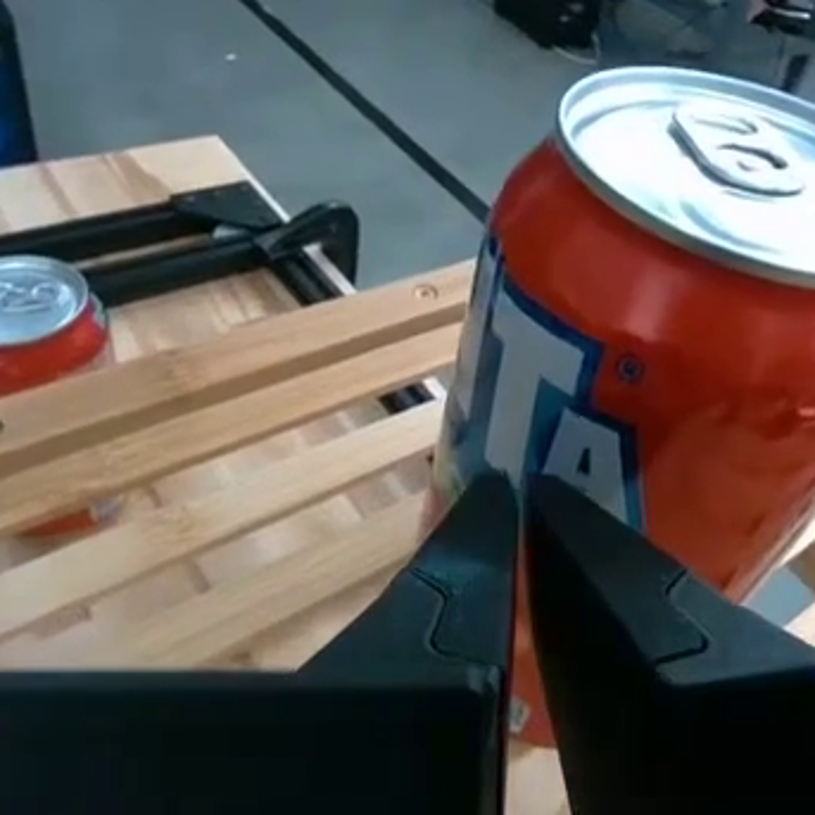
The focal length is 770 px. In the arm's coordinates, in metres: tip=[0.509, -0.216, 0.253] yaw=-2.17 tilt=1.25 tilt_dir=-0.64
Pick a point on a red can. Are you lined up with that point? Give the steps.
Red can: pixel (17, 317)
Where the gripper would land, going straight down: (460, 766)
Error right in the image ≈ -0.171 m
Error up in the image ≈ 0.175 m
Image right, in the arm's axes = (cos(yaw), sin(yaw)) = (cos(-2.17), sin(-2.17)) = (-0.564, -0.826)
Image up, in the arm's axes = (-sin(yaw), cos(yaw)) = (0.826, -0.564)
Move = error right × image right + error up × image up = -0.171 × (-0.564, -0.826) + 0.175 × (0.826, -0.564) = (0.241, 0.043) m
Goal = tip + move = (0.509, -0.216) + (0.241, 0.043) = (0.750, -0.173) m
Distance to move = √(0.241² + 0.043²) = 0.245 m
Lined up (within 0.02 m)? 0.245 ≥ 0.02, so no
